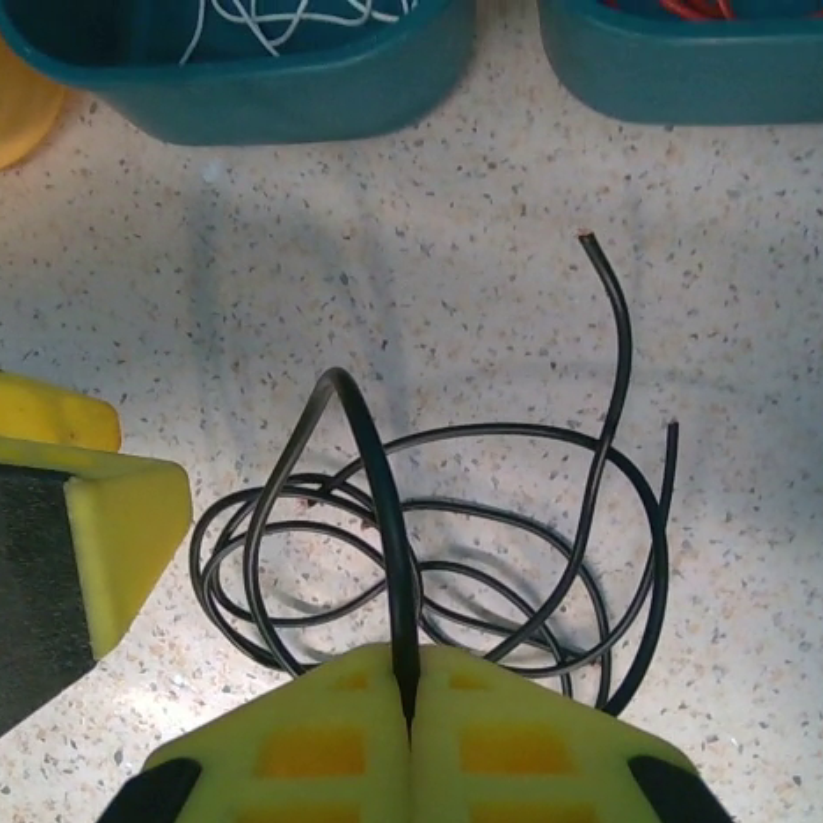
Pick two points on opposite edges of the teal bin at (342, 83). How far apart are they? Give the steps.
Physical size ≈ 13.6 cm
Edge pixels: (43, 72), (463, 72)
Apparent size = 463 - 43 = 420 px
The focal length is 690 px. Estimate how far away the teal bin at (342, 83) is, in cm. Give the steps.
Distance = focal length * physical size / apparent size = 690 * 13.6 / 420 = 22.3 cm
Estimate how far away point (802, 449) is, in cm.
21.7
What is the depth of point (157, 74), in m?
0.20
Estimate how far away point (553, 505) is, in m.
0.23
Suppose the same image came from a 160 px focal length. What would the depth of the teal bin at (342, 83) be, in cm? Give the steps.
Distance = focal length * physical size / apparent size = 160 * 13.6 / 420 = 5.2 cm
